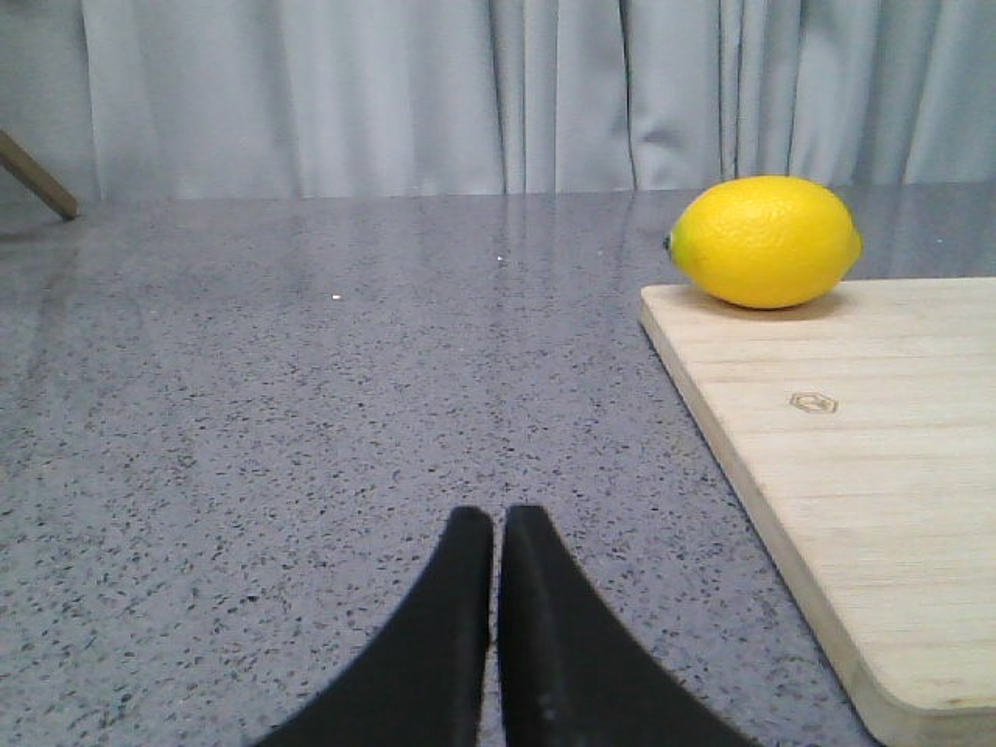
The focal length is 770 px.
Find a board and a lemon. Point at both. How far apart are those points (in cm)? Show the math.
Board: pixel (842, 408), depth: about 29.0 cm
Lemon: pixel (766, 241), depth: about 35.1 cm
Offset across the image: about 7.1 cm
Depth offset = 35.1 - 29.0 = 6.1 cm
Distance = sqrt(offset across the image^2 + depth offset^2) = sqrt(7.1^2 + 6.1^2) = 9.4 cm
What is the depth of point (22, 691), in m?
0.199
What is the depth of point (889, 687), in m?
0.174
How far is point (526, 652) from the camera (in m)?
0.084
